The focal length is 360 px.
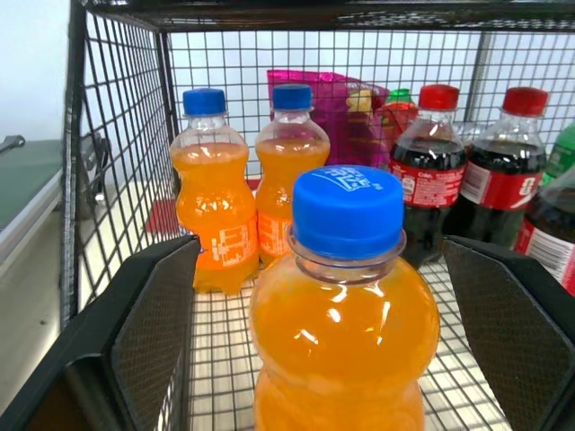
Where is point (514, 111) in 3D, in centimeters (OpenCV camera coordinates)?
(17.7, -8.2, 27.3)

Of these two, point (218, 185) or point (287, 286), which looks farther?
point (218, 185)

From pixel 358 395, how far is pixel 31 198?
34.3cm

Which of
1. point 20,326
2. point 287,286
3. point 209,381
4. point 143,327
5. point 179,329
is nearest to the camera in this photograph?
point 143,327

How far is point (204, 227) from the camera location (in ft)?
0.869

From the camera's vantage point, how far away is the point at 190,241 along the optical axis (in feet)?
0.323

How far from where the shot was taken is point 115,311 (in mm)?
60

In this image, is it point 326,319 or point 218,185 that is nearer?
point 326,319

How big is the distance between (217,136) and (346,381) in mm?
203

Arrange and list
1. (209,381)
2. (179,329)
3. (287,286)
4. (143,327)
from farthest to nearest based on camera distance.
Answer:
(209,381) > (287,286) > (179,329) > (143,327)

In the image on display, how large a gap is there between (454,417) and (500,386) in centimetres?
16.0

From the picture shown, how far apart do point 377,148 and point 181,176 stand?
234 mm

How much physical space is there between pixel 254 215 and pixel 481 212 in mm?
192

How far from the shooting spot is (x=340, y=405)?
0.329 feet

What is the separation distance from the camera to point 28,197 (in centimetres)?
32.3

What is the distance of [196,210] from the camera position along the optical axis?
26.4 cm

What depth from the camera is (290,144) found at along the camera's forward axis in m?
0.263

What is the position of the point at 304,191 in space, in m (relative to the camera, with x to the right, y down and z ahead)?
(0.004, -0.006, 0.089)

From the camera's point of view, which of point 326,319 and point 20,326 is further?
point 20,326

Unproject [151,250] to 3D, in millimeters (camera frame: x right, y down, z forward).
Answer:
(-32, 8, 83)

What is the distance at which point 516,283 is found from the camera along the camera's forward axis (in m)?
0.069

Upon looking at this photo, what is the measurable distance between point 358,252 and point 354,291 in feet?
0.051

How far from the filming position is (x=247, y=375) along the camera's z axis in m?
0.231
